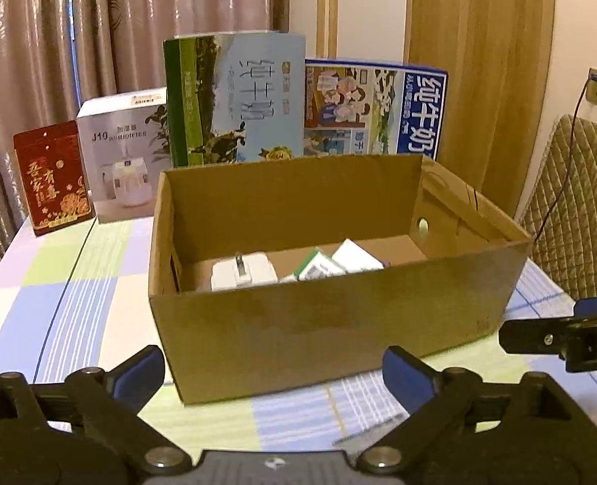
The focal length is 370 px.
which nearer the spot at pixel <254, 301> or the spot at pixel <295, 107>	the spot at pixel <254, 301>
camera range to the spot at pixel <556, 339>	0.152 m
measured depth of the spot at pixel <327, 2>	0.920 m
